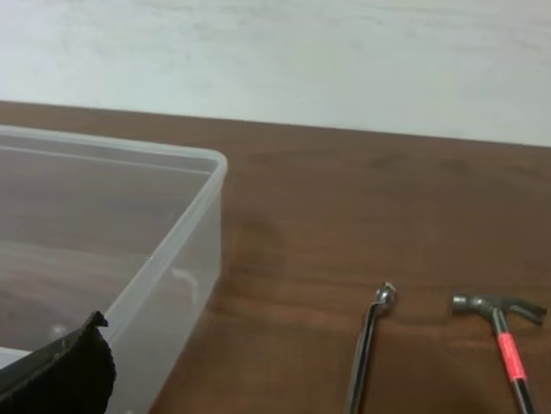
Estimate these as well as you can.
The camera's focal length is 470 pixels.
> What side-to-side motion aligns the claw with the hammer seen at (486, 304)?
Right 11 cm.
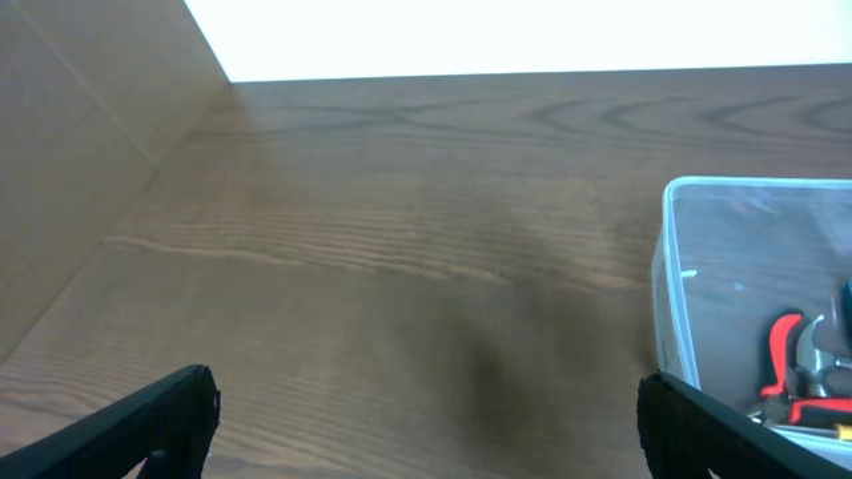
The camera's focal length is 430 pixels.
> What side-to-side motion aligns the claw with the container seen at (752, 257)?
Right 29 cm.
